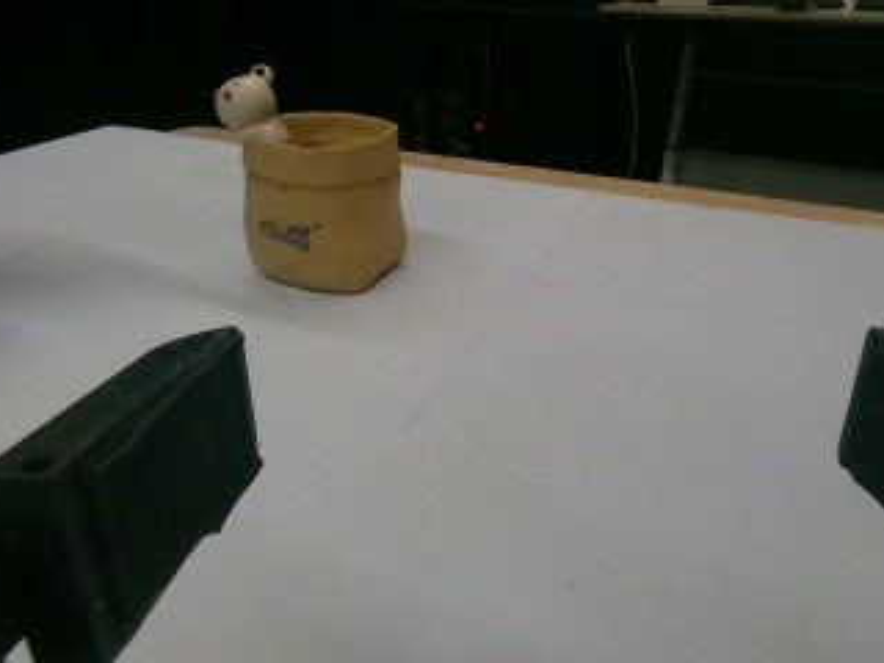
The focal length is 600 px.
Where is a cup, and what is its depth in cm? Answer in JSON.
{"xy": [321, 208], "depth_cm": 28.7}
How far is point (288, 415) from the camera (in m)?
0.231
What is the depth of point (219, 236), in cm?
37.7
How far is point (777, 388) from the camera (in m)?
0.248
